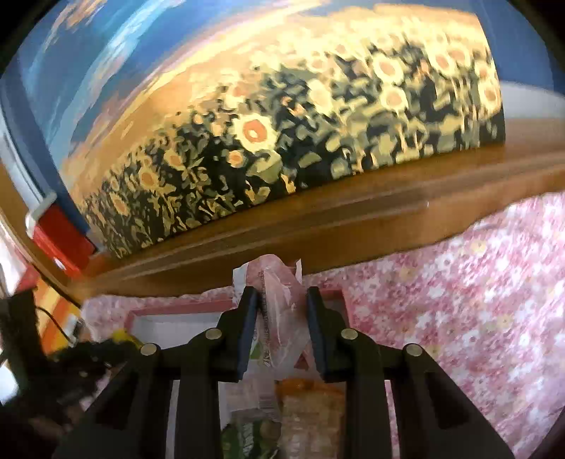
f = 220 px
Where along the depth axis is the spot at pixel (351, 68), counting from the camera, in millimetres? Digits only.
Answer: 104
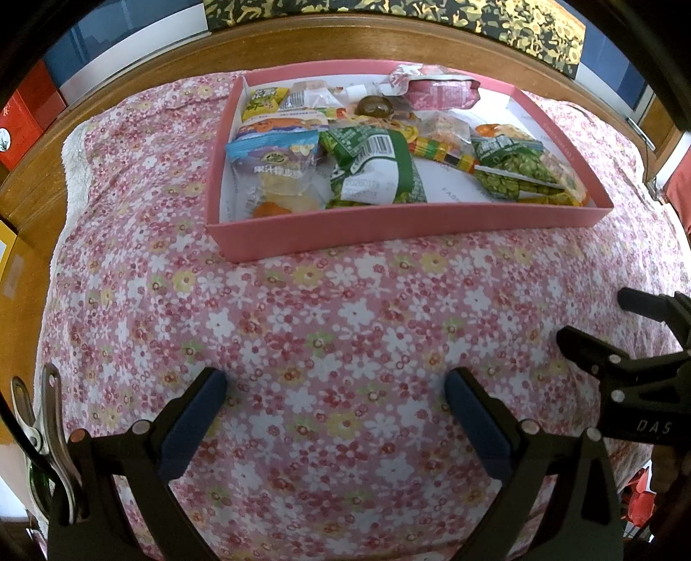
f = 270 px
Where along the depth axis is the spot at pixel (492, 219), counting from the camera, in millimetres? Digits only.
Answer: 114
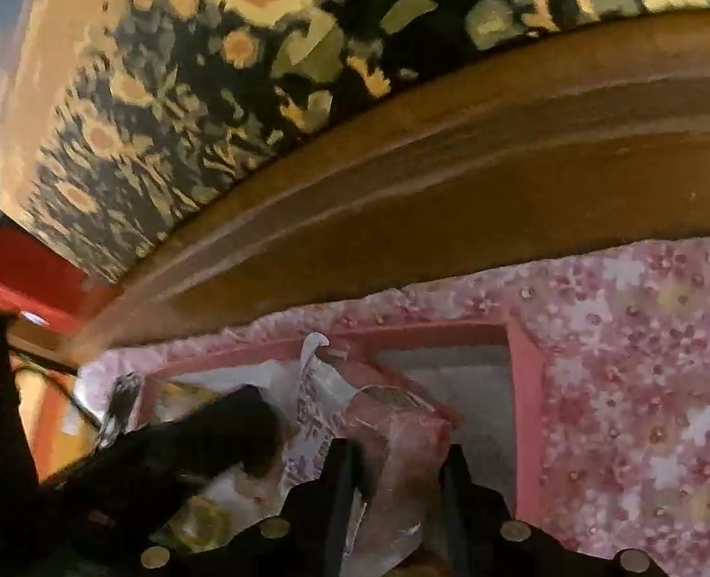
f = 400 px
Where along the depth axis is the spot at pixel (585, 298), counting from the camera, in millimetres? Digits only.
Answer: 112
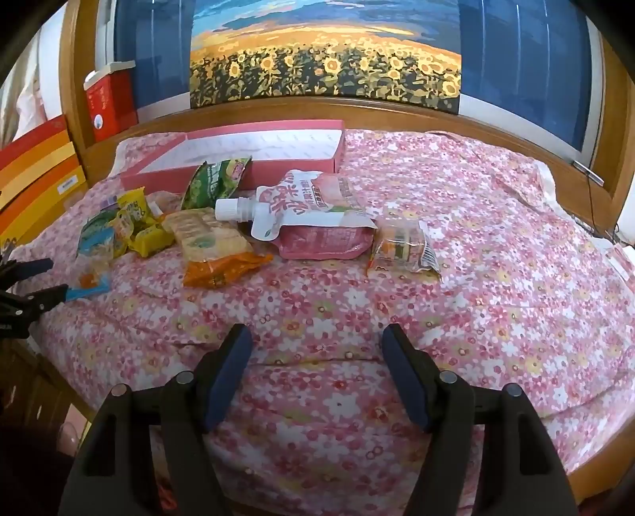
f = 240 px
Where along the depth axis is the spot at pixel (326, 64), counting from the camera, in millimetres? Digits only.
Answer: 300
